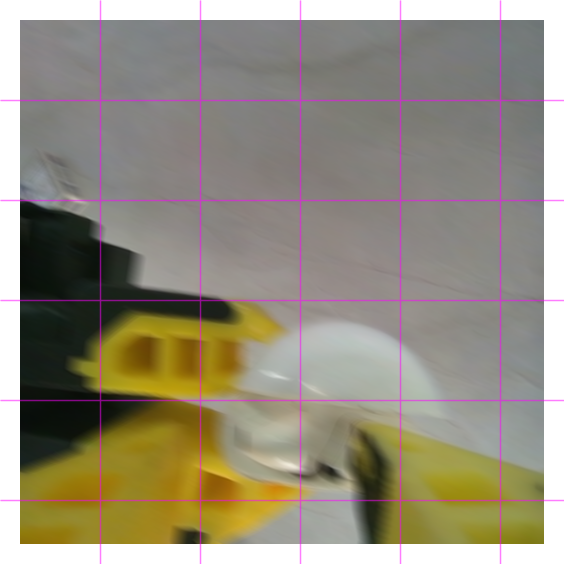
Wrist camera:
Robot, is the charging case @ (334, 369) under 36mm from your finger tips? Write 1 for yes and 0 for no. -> 1
